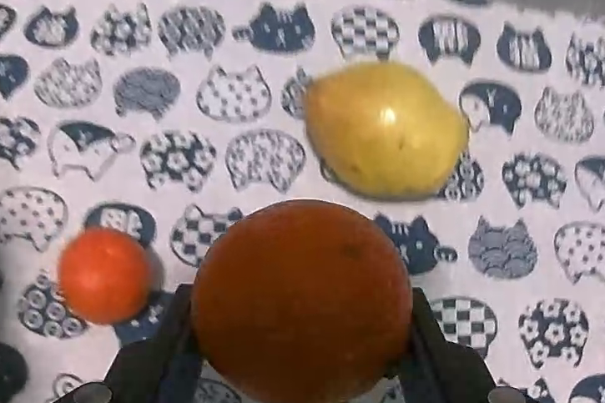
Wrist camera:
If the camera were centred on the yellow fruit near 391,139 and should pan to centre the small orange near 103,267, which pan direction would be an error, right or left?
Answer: right
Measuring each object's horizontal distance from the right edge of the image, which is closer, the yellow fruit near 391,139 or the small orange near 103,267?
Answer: the yellow fruit
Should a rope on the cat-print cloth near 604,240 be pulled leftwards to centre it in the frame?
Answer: yes
